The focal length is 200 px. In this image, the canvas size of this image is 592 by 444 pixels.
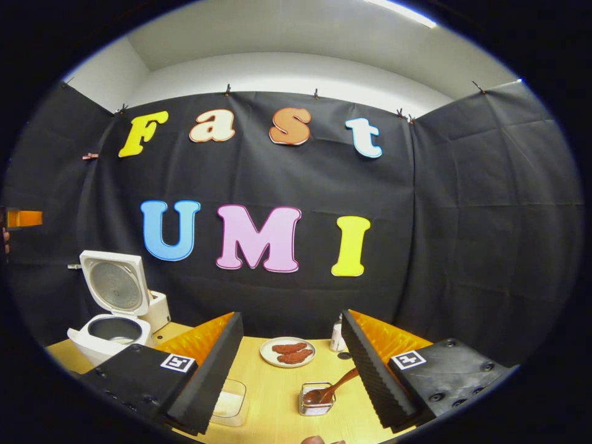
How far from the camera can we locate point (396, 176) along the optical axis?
94.5cm

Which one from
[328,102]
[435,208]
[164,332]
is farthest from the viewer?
[328,102]

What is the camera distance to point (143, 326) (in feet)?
1.307

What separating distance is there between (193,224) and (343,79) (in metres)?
1.482

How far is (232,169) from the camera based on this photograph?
2.774 feet

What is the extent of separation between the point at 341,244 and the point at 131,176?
3.740 ft

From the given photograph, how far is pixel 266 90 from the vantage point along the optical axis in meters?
0.965

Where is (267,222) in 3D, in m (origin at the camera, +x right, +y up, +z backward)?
(-0.119, -0.004, -0.838)

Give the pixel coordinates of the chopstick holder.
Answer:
(317, 399)

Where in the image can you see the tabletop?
(277, 394)

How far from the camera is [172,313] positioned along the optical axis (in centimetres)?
75.8

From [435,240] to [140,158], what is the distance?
158.6 cm

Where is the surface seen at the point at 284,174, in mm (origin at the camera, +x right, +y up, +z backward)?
(-51, 245, -869)

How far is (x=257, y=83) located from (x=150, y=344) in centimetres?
157.1

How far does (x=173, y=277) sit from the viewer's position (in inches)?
30.43

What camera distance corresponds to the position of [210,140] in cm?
84.5

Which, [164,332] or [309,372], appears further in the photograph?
[164,332]

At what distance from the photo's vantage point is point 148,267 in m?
0.753
